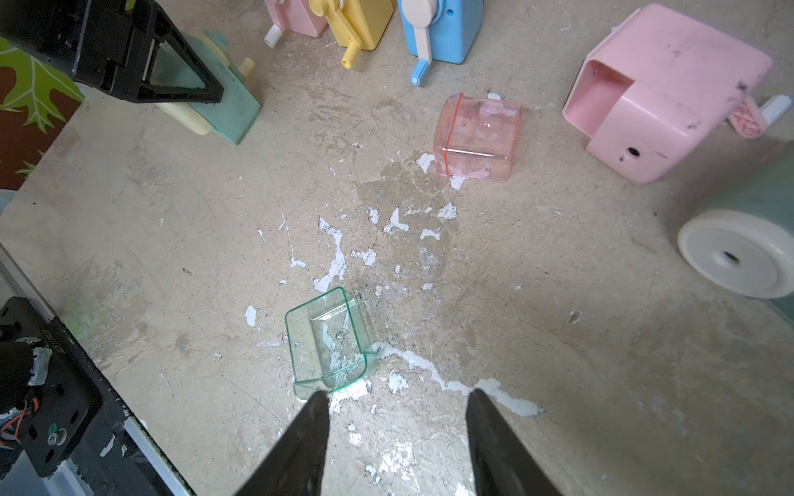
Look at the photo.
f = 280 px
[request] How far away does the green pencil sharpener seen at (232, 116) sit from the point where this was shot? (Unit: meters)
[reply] 0.29 meters
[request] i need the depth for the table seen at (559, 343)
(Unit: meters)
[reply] 0.18 meters
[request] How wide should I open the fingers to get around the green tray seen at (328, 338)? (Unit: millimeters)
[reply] 68 millimeters
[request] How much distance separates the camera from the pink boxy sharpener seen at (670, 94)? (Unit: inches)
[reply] 6 inches
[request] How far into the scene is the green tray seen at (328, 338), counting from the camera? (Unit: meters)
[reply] 0.23 meters
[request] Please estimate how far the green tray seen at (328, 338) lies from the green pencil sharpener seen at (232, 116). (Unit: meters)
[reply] 0.23 meters
